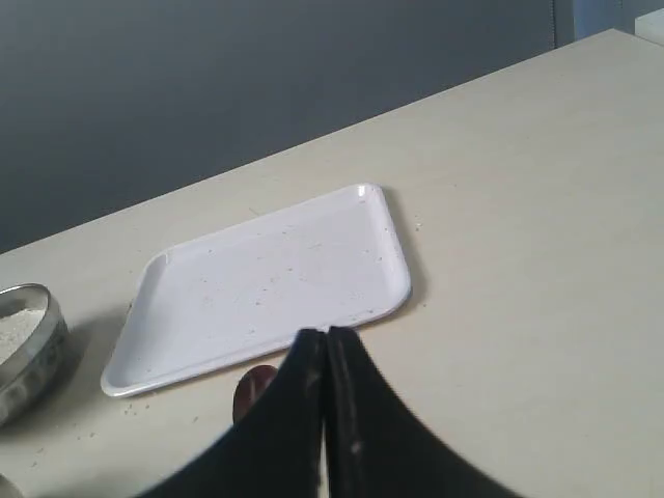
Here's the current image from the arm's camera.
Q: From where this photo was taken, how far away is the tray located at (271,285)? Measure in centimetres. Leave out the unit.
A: 44.3
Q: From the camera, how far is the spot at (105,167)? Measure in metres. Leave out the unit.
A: 0.828
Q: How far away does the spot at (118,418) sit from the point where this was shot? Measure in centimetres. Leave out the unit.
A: 38.3
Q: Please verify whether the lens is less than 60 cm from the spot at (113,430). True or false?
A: true
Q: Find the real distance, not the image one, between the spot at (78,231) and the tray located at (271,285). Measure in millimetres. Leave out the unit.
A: 382
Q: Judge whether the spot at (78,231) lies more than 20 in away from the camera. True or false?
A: true
